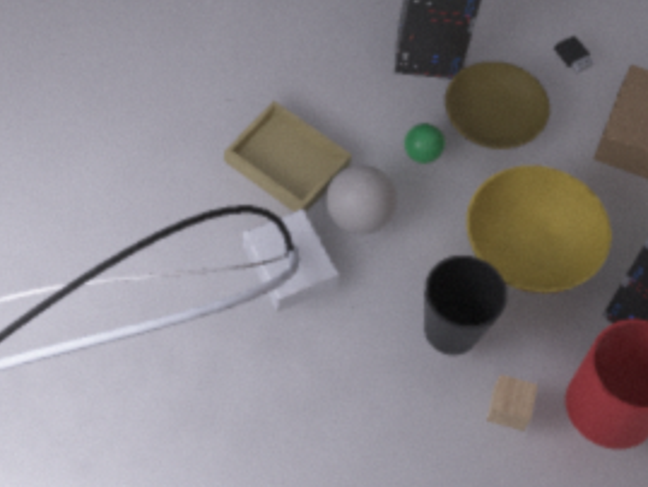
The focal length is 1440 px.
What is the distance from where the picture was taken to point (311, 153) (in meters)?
1.45

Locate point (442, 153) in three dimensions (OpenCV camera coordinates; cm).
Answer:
(11.3, -8.9, 144.2)

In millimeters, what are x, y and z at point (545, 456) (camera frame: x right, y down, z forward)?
(193, 188, 1335)

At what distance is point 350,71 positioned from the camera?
150.4 centimetres

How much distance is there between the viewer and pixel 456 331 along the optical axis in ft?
4.26

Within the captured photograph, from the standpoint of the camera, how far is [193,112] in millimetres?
1469

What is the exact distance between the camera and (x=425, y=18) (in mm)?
1415

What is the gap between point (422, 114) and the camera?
148.6 cm

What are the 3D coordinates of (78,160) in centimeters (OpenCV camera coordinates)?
(-24.7, -8.4, 143.5)

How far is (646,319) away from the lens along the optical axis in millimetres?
1345

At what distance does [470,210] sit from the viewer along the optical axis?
54.77 inches

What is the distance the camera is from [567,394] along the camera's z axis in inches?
53.26
